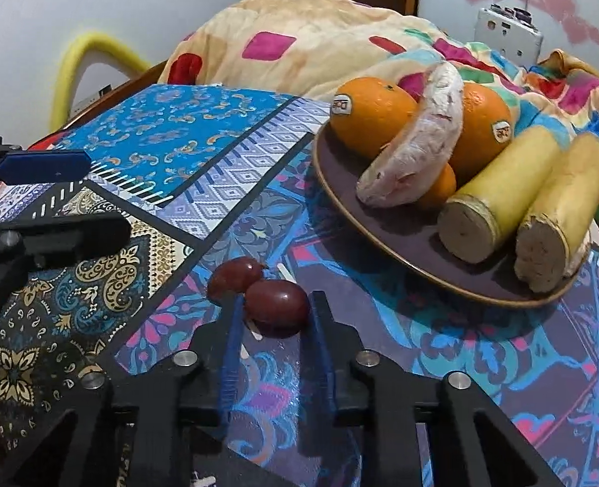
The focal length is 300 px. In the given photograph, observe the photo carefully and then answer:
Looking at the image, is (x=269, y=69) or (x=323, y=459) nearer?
(x=323, y=459)

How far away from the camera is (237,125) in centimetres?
23.8

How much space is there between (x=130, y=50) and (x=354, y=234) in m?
1.392

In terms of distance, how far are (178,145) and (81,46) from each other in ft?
3.696

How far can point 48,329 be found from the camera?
0.363 ft

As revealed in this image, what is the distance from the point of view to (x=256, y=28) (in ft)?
1.674

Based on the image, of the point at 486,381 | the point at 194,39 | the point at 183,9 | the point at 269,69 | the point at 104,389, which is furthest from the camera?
the point at 183,9

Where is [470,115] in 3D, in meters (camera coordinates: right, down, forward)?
(0.099, -0.070, 0.142)

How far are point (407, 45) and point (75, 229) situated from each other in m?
0.703

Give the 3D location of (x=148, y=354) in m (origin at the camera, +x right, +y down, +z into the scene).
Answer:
(-0.062, 0.048, 0.112)

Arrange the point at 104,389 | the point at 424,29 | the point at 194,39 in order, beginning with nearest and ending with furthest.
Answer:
the point at 104,389 < the point at 194,39 < the point at 424,29

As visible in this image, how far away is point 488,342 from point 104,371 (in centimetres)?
17.2

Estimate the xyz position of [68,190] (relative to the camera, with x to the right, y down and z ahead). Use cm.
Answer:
(-17.6, -3.9, 18.3)

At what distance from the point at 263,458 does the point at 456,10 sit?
6.903 feet

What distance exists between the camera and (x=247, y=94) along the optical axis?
0.278m

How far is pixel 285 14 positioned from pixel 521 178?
24.72 inches

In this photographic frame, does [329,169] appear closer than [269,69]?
Yes

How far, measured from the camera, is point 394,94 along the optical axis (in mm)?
162

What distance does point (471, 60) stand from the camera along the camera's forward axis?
64.2 cm

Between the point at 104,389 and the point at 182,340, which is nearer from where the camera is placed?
the point at 104,389

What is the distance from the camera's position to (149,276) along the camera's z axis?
13.8cm

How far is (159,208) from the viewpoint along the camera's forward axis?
0.171 m

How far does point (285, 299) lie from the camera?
11.7 cm
